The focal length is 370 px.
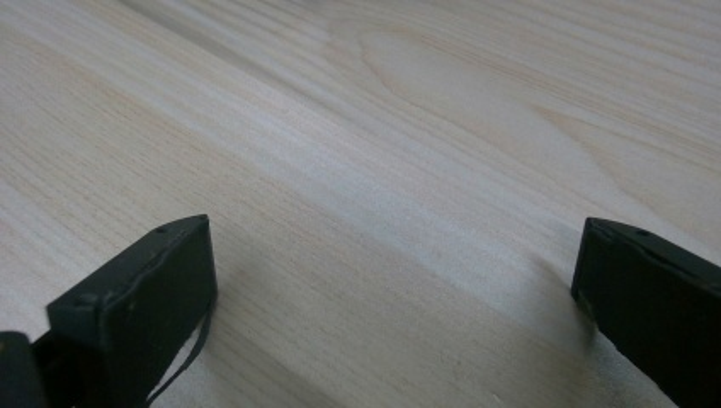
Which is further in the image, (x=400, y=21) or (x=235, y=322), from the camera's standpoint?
(x=400, y=21)

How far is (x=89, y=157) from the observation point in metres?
0.117

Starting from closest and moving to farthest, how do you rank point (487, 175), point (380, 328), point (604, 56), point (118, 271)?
point (118, 271), point (380, 328), point (487, 175), point (604, 56)

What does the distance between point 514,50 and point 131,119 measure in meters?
0.140

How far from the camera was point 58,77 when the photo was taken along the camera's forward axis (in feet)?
0.435

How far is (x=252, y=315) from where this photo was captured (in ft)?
0.311

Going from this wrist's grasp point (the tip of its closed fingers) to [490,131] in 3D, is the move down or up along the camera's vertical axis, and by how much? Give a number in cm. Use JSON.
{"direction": "up", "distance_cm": 3.0}

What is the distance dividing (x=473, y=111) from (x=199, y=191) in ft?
0.303

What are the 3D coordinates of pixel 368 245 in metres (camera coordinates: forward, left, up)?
(0.103, -0.002, -0.012)

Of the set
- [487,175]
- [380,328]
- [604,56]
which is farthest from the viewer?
[604,56]

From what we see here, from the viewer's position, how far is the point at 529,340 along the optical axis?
9.2 cm

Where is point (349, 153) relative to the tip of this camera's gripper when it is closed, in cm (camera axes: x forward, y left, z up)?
(0.5, 1.2, 2.2)

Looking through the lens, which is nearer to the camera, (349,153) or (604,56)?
(349,153)

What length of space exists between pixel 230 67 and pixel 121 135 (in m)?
0.044

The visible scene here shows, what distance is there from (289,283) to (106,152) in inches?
2.98

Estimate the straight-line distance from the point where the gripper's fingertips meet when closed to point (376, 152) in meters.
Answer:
0.024

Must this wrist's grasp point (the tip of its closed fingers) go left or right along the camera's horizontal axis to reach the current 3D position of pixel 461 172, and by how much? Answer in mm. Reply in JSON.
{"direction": "right", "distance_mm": 23}

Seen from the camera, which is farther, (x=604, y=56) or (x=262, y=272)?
(x=604, y=56)

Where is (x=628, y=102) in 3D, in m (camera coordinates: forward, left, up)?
(0.128, -0.093, 0.035)

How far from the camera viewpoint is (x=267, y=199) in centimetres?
11.0

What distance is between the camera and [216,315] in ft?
0.311

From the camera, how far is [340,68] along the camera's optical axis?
0.135 meters

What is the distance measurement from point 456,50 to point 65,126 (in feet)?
0.459

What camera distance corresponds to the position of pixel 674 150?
119 millimetres

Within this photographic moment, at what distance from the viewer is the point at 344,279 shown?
9.9 cm

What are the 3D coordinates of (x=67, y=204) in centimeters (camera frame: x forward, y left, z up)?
(10.9, 8.7, 0.0)

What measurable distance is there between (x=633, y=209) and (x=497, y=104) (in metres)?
0.053
